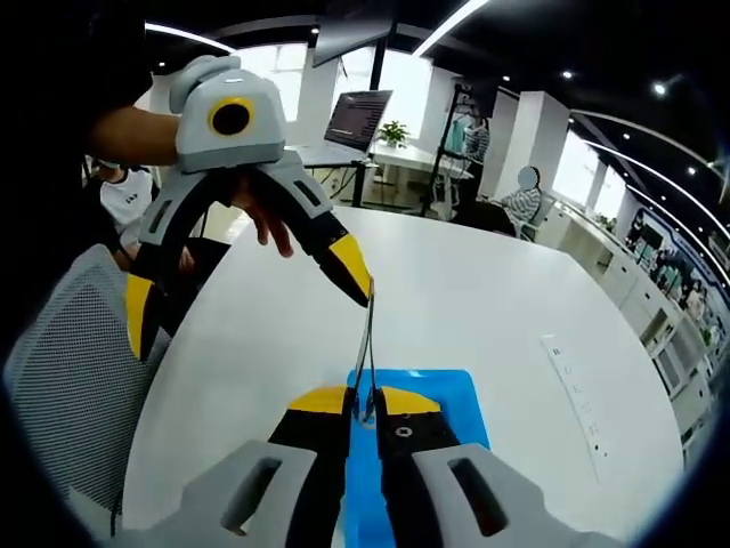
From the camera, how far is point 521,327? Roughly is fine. 14 in
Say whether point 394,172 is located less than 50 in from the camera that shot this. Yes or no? no
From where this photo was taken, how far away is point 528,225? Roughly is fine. 67 in
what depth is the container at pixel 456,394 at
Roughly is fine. 9 in
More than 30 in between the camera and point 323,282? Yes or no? no
